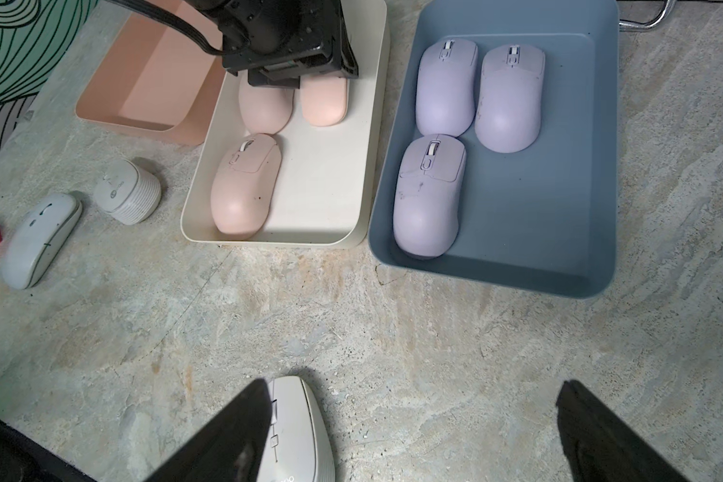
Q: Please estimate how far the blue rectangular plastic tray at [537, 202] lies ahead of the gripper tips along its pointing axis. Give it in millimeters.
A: 205 millimetres
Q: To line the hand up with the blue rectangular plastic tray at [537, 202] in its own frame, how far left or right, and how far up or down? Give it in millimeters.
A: right 114 millimetres; down 31 millimetres
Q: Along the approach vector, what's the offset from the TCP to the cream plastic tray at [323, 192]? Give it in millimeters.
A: 255 millimetres
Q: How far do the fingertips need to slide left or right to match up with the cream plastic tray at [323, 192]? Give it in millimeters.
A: left 92 millimetres
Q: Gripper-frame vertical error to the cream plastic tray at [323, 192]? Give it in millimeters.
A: down 44 millimetres
